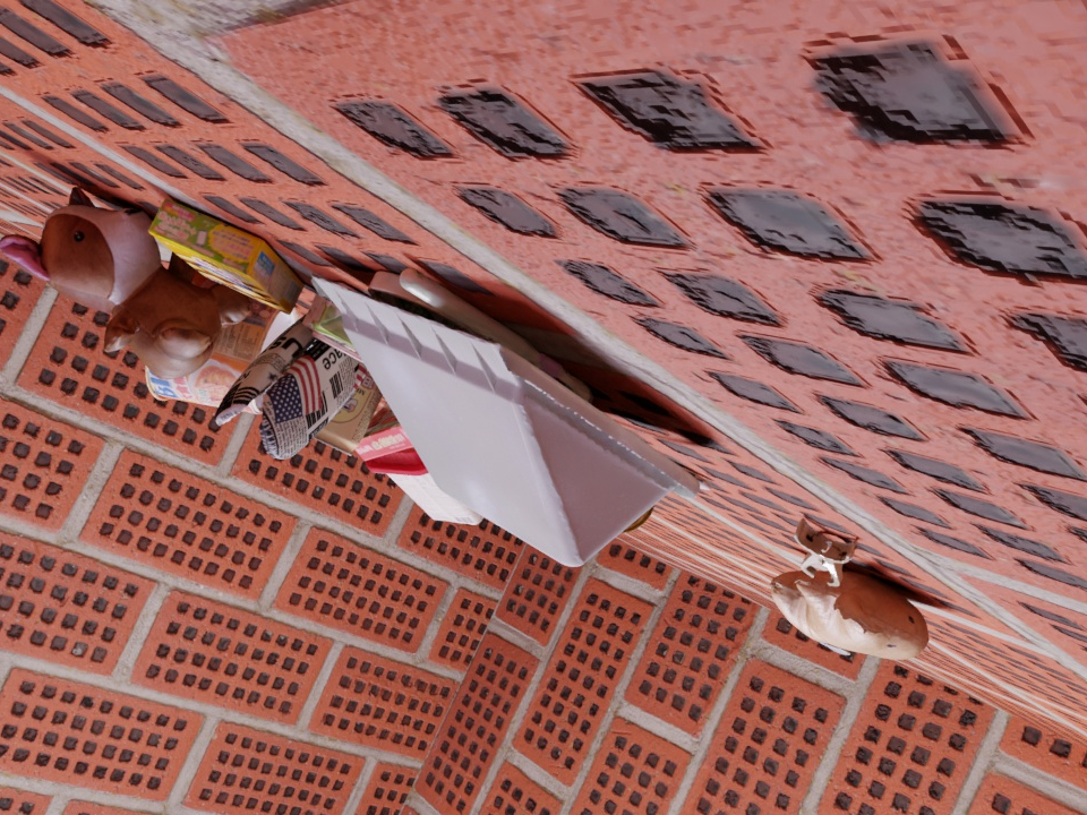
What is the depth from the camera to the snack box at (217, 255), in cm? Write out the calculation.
Opposite edges: (151, 221), (302, 291)
Real size parallel to the image plane ≈ 13.2 cm
Apparent size = √((302 - 151)² + (291 - 221)²) = 166 px
Focal length ≈ 1040 px
Depth = focal length × real size / apparent size = 1040 × 13.2 / 166 = 82.7 cm
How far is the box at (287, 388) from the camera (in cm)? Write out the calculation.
Opposite edges: (351, 356), (266, 454)
Real size parallel to the image plane ≈ 10.5 cm
Apparent size = √((351 - 266)² + (454 - 356)²) = 130 px
Depth = focal length × real size / apparent size = 1040 × 10.5 / 130 = 84.0 cm
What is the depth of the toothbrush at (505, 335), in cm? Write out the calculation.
Opposite edges: (397, 275), (590, 393)
Real size parallel to the image plane ≈ 14.2 cm
Apparent size = √((590 - 397)² + (393 - 275)²) = 226 px
Depth = focal length × real size / apparent size = 1040 × 14.2 / 226 = 65.3 cm
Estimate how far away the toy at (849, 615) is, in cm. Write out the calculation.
Opposite edges: (772, 599), (927, 625)
Real size parallel to the image plane ≈ 15.7 cm
Apparent size = √((927 - 772)² + (625 - 599)²) = 157 px
Depth = focal length × real size / apparent size = 1040 × 15.7 / 157 = 104.0 cm
